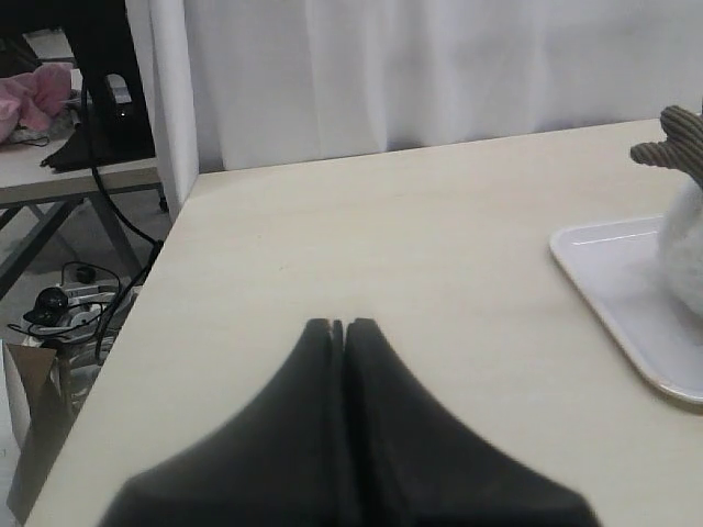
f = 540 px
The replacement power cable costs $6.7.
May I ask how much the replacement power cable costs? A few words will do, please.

It costs $6.7.

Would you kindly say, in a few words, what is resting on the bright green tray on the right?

The tray is white, not green.

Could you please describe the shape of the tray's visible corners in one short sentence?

The tray's visible corners are rounded.

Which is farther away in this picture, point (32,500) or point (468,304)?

point (468,304)

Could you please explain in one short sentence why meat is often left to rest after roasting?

Resting lets the juices settle so the meat stays moist when it is cut.

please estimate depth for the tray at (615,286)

42.5 cm

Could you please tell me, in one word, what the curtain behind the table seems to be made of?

Fabric

